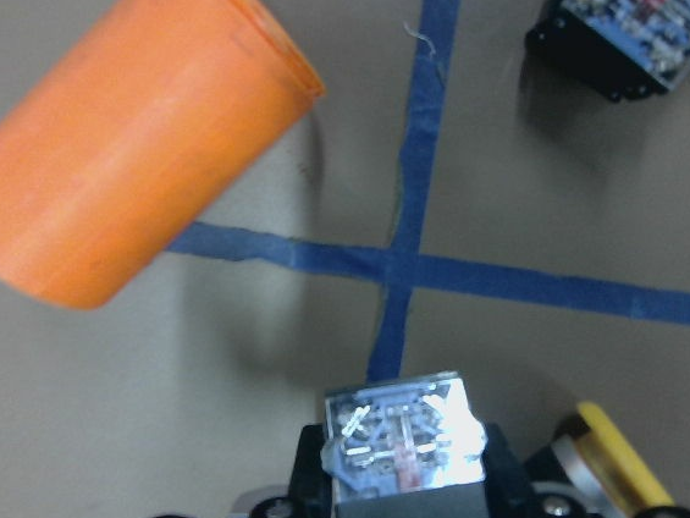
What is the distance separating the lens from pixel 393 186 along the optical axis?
18.3 cm

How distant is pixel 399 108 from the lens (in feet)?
0.589

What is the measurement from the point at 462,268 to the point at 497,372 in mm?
37

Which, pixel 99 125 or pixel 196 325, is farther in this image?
pixel 196 325

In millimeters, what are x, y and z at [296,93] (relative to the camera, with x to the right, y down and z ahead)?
(-13, -44, 151)

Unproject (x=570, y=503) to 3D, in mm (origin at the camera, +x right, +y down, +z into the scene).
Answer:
(45, 49, 111)

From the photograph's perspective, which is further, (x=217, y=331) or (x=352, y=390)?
(x=217, y=331)

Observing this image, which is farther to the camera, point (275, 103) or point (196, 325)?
point (196, 325)

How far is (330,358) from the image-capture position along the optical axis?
7.52 inches

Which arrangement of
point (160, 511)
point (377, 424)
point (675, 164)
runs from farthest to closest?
point (160, 511), point (675, 164), point (377, 424)

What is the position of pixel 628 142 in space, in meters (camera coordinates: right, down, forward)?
(0.090, -0.037, 0.177)

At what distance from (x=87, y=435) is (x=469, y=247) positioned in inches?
5.68

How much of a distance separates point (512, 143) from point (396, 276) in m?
0.057

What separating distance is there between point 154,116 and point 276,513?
9.7 cm

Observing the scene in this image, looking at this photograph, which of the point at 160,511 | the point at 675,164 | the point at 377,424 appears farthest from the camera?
the point at 160,511

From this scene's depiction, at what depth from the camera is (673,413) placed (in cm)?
18.9

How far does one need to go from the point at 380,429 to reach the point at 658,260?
4.41 inches

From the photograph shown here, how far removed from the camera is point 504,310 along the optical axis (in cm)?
18.6

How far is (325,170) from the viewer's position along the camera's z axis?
18.4 cm

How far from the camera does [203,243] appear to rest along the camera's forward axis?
0.615ft

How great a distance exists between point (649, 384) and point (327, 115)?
14.0 cm

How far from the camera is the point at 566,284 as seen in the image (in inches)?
7.25

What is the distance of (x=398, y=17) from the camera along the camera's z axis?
17.5 centimetres
